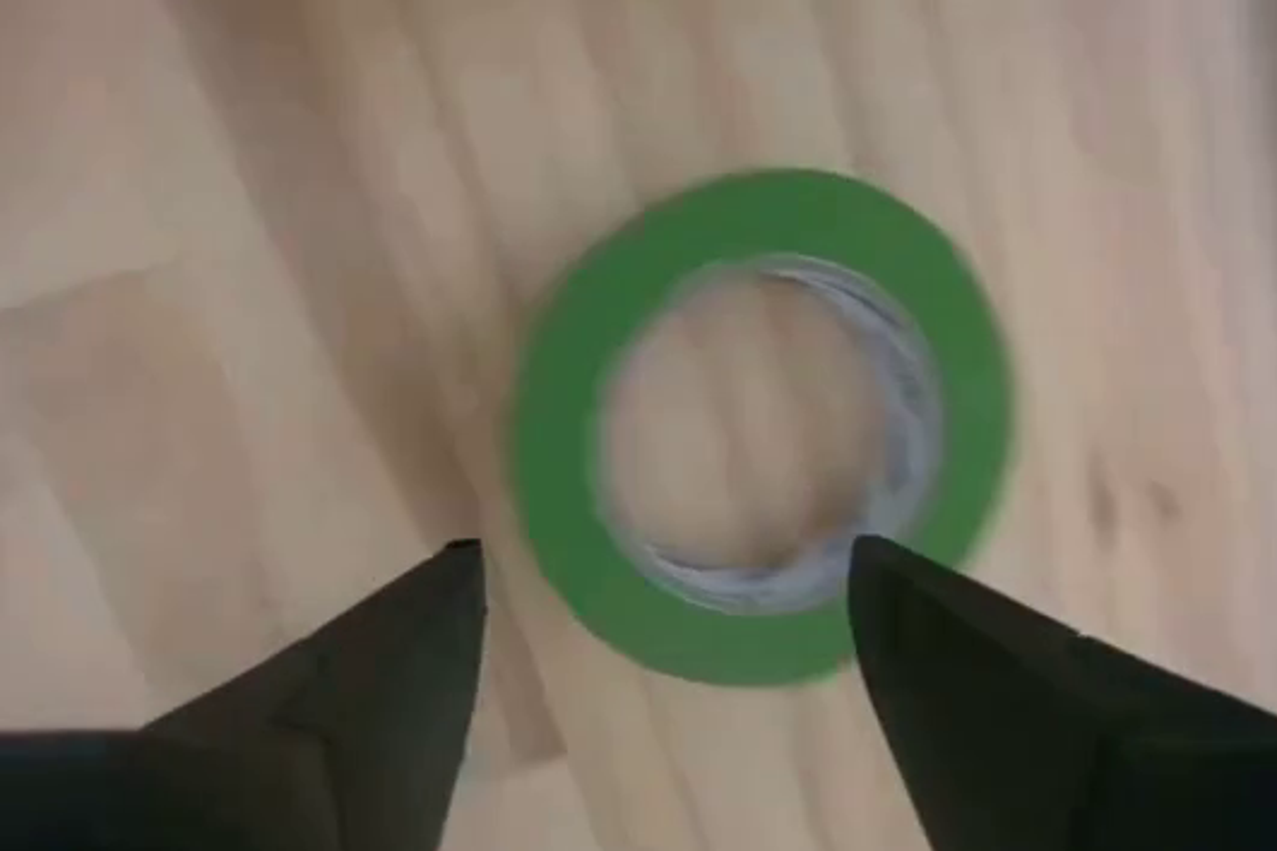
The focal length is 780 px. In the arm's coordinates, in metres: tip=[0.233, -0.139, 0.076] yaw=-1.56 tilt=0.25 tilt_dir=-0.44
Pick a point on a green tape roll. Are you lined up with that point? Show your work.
Green tape roll: pixel (794, 224)
Where the gripper would land: (616, 484)
Error right in the image ≈ 0.038 m
Error up in the image ≈ 0.056 m
Image right, in the arm's axes = (cos(yaw), sin(yaw)) = (cos(-1.56), sin(-1.56)) = (0.011, -1.000)
Image up, in the arm's axes = (-sin(yaw), cos(yaw)) = (1.000, 0.011)
Move = error right × image right + error up × image up = 0.038 × (0.011, -1.000) + 0.056 × (1.000, 0.011) = (0.056, -0.037) m
New position = tip + move = (0.233, -0.139) + (0.056, -0.037) = (0.289, -0.176) m
Length of the move = √(0.056² + (-0.037)²) = 0.067 m
Lined up (within 0.02 m)? 0.067 ≥ 0.02, so no
